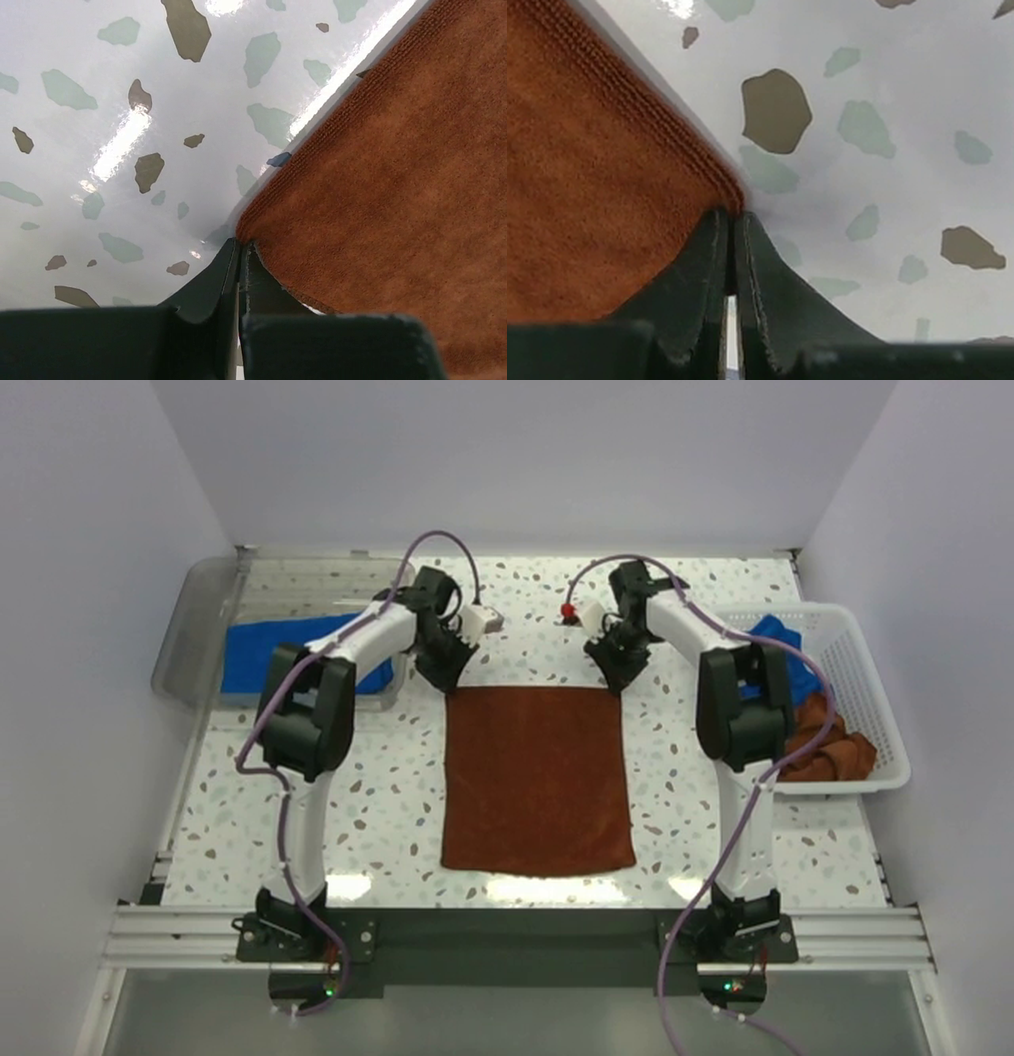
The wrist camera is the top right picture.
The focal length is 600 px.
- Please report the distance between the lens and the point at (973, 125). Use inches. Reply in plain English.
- The point at (973, 125) has a depth from the camera of 5 inches.
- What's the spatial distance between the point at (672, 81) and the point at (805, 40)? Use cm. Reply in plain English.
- A straight line from the point at (672, 81) to the point at (805, 40) would be 3 centimetres long.
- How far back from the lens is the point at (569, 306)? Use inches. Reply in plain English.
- The point at (569, 306) lies at roughly 7 inches from the camera.
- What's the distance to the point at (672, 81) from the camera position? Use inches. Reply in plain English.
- From the lens, the point at (672, 81) is about 5 inches away.
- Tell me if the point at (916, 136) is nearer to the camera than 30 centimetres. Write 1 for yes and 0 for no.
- 1
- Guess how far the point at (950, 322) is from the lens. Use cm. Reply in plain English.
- The point at (950, 322) has a depth from the camera of 17 centimetres.
